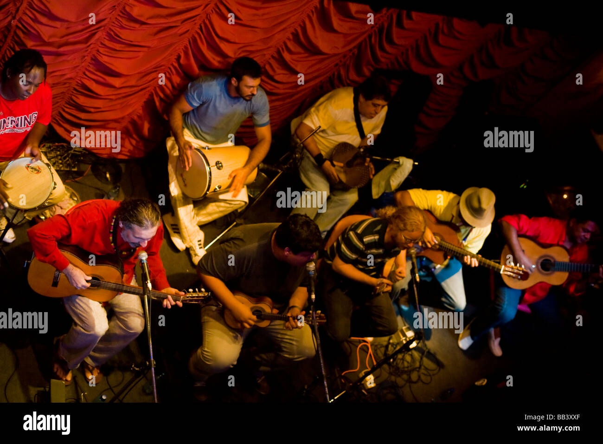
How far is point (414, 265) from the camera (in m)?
4.102
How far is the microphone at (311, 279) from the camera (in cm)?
290.0
